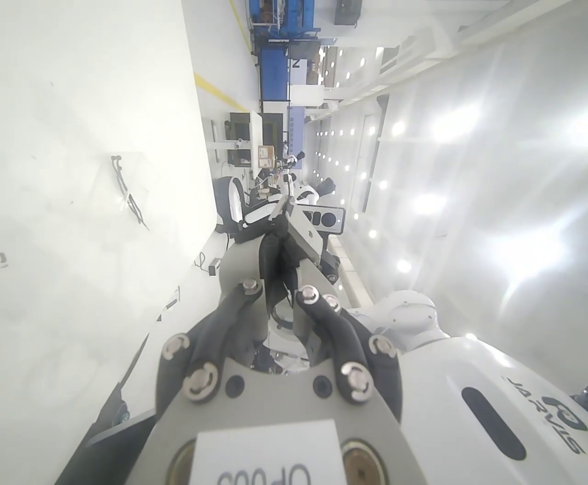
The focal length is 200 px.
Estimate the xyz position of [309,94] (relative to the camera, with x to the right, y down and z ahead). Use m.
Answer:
(0.713, -3.908, 5.474)

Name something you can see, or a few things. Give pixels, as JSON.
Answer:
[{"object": "zip tie", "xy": [125, 189]}]

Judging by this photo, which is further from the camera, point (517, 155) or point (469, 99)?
point (469, 99)

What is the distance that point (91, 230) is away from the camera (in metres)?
0.24

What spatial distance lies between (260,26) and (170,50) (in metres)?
5.89

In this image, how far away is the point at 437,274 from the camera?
4220 millimetres

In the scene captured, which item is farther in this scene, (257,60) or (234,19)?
(257,60)

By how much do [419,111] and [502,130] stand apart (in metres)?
1.67

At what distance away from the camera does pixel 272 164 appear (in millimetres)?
2254

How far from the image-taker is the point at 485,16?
3.76 metres

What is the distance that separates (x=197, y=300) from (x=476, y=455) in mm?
2088

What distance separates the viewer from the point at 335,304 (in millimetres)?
90

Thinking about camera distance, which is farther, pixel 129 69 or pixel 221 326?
pixel 129 69

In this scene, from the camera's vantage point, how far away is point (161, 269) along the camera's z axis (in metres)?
0.38

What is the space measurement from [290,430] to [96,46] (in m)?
0.41

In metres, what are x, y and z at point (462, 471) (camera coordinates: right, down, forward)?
(0.202, 0.260, 0.230)

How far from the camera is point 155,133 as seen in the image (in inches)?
14.35

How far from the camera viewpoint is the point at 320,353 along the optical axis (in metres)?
0.08
